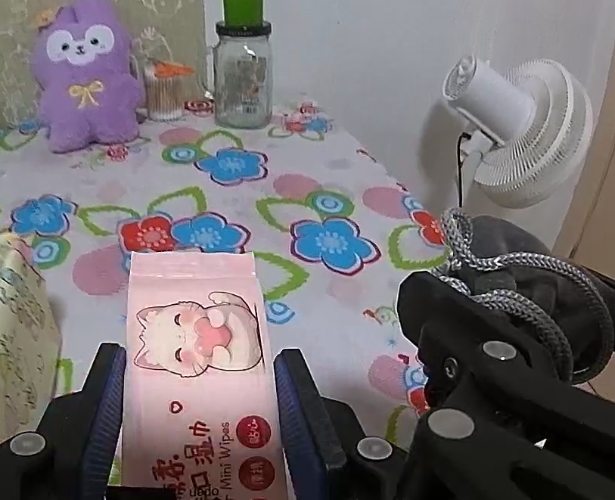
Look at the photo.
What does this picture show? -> A gripper is around a pink packet on a table with a flowery cover, with a plush toy, a glass jar and a white fan farther back.
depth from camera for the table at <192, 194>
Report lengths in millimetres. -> Approximately 464 mm.
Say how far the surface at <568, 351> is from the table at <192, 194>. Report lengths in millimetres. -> Approximately 412 mm.
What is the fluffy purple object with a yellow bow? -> It is a plush toy.
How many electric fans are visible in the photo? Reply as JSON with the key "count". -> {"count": 1}
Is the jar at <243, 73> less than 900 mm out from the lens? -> Yes.
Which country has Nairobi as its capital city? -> Nairobi is the capital city of Kenya.
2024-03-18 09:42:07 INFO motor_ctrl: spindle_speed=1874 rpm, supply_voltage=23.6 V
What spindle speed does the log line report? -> The log line reports a spindle speed of 1874 rpm.
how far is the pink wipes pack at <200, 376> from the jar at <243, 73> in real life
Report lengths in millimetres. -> Approximately 519 mm.
